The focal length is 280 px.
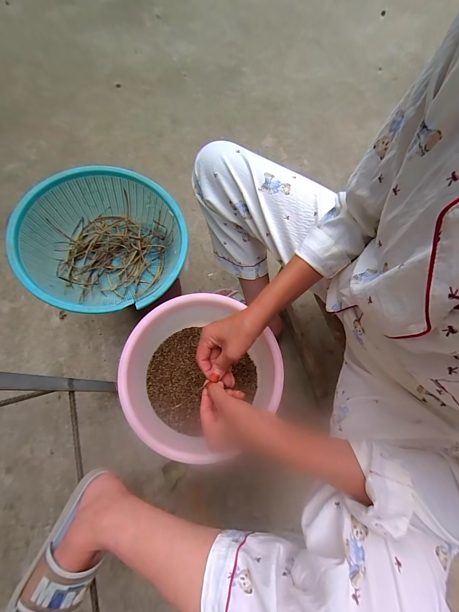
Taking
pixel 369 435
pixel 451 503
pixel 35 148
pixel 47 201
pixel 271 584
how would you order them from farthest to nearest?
pixel 35 148
pixel 47 201
pixel 369 435
pixel 271 584
pixel 451 503

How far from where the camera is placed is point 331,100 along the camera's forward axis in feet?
3.654

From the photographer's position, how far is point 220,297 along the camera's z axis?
0.524m

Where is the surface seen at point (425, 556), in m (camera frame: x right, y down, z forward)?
(0.209, 0.267, 0.297)

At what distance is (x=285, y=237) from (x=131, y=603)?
0.893m

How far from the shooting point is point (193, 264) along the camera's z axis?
916 millimetres

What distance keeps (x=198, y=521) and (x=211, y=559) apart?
0.414m

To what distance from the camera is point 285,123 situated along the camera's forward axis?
1090 mm

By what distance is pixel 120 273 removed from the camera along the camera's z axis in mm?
644

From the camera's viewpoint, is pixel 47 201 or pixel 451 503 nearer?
pixel 451 503

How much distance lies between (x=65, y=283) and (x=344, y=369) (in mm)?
587

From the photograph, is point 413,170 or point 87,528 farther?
point 87,528

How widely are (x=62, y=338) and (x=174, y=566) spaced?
680 mm

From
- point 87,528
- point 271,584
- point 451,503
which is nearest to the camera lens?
point 451,503

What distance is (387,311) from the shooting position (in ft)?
0.889

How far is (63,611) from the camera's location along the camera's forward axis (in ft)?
1.378

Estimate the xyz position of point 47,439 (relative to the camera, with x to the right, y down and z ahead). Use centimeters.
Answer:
(-48.9, 36.0, 75.1)

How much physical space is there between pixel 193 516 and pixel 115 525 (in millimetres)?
346

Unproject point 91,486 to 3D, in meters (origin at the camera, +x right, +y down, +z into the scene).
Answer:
(-0.250, 0.327, 0.505)

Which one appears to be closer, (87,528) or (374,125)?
(87,528)

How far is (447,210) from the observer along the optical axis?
0.176m

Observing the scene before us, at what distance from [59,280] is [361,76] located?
4.440 feet

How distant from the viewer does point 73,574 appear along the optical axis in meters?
0.429
